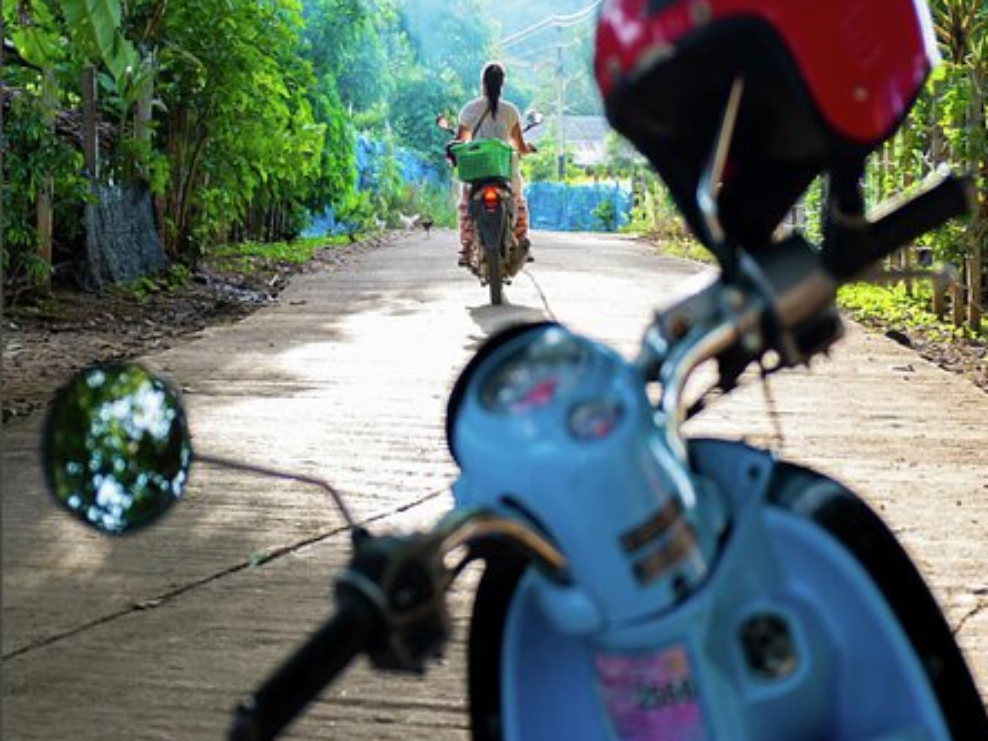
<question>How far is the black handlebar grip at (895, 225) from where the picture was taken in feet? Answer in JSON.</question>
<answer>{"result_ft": 5.5}</answer>
